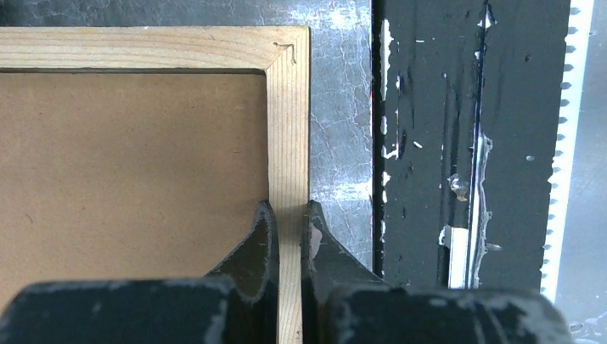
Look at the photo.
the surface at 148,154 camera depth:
0.15 m
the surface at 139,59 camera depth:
0.12 m
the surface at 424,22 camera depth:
0.21 m
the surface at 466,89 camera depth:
0.23 m
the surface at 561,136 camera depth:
0.24 m
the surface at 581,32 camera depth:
0.22 m
